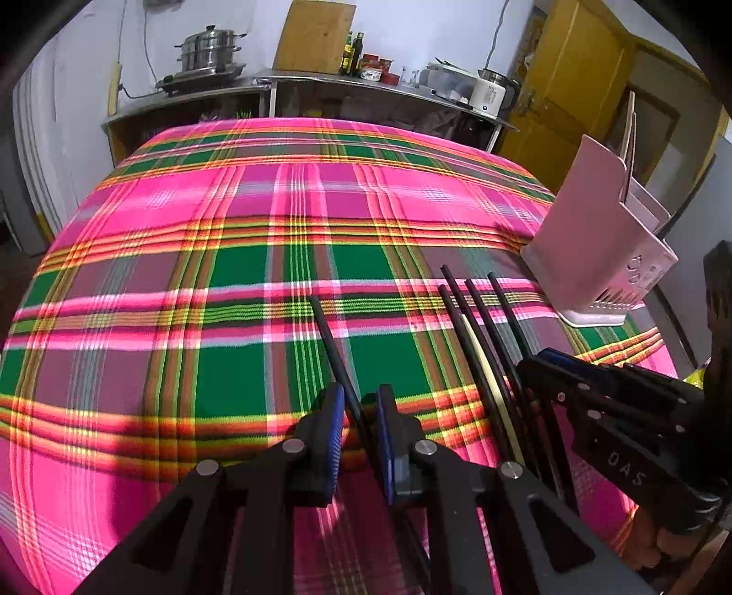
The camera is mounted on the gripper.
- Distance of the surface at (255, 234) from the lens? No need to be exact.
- Around 7 in.
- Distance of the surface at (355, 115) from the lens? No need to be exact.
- Around 46 in.
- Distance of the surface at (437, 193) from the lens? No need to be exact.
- Around 11 in.
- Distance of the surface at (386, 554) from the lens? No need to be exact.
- Around 3 in.
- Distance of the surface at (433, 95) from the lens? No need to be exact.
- Around 39 in.
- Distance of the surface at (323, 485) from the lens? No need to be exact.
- Around 3 in.
